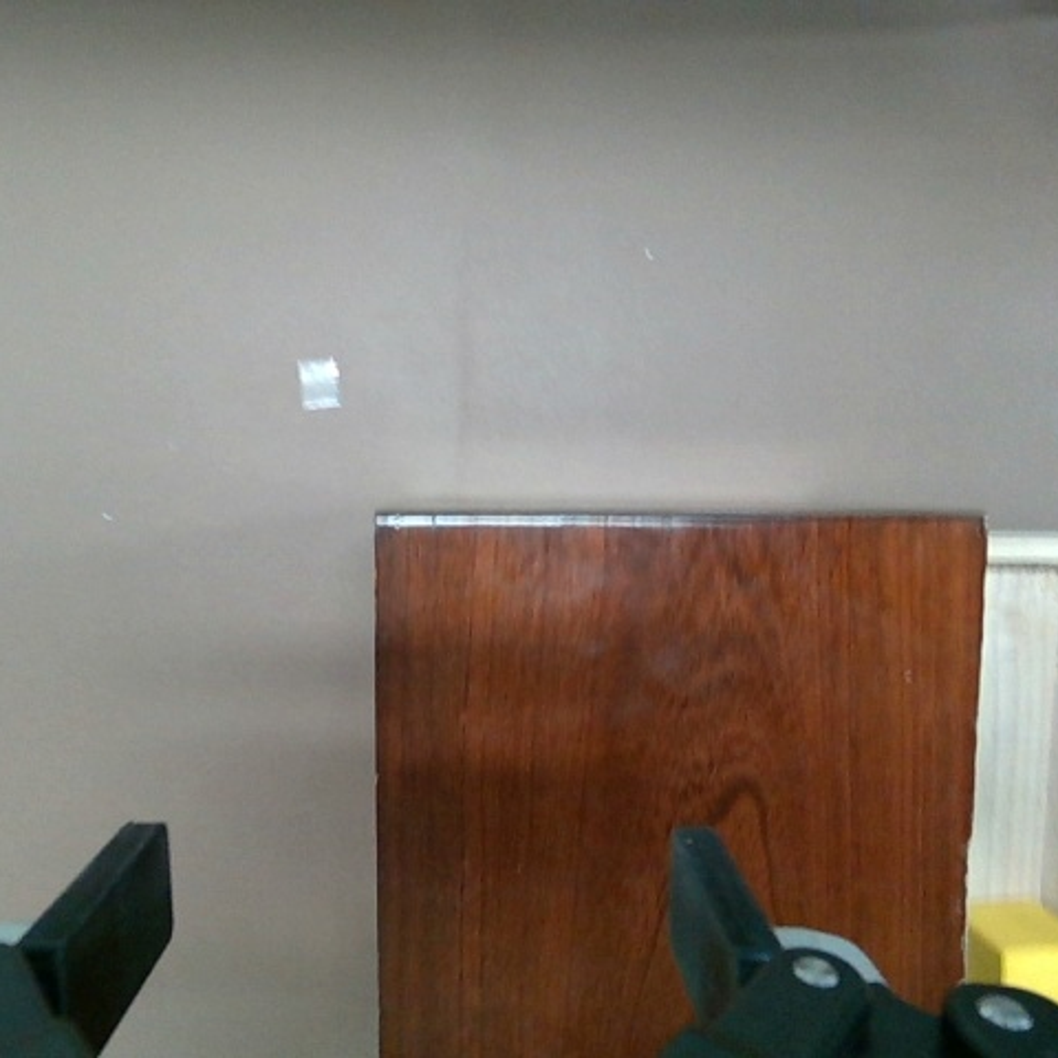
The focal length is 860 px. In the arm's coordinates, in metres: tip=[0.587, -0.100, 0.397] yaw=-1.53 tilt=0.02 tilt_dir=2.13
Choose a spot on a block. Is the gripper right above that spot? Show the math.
Block: pixel (1034, 962)
Where the gripper would land: (445, 638)
Offset right in the picture ≈ 0.287 m
Offset up in the picture ≈ -0.177 m
Picture right, in the arm's axes = (cos(yaw), sin(yaw)) = (cos(-1.53), sin(-1.53)) = (0.041, -0.999)
Picture up, in the arm's axes = (-sin(yaw), cos(yaw)) = (0.999, 0.041)
Move = offset right · picture right + offset up · picture up = 0.287 · (0.041, -0.999) + (-0.177) · (0.999, 0.041) = (-0.165, -0.294) m
New position = tip + move = (0.587, -0.100) + (-0.165, -0.294) = (0.422, -0.394) m
Distance to move = √((-0.165)² + (-0.294)²) = 0.337 m
Lined up (within 0.02 m)? 0.337 ≥ 0.02, so no
